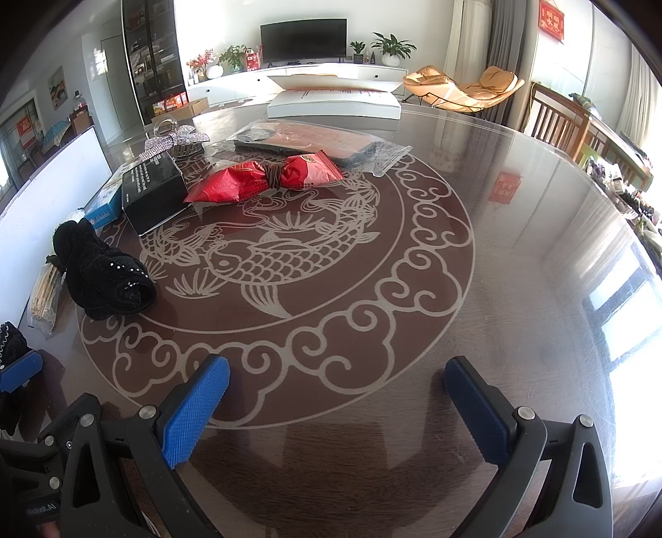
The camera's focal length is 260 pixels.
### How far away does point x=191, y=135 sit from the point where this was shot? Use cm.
22.7 cm

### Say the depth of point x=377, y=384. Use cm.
11.0 cm

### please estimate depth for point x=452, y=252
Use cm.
15.8 cm

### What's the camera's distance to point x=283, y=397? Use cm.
10.6 cm

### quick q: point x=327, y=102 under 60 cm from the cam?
Yes

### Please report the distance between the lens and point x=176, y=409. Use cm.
6.6 cm

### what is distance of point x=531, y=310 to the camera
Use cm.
13.1 cm

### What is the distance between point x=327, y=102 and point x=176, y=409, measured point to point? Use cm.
39.9 cm

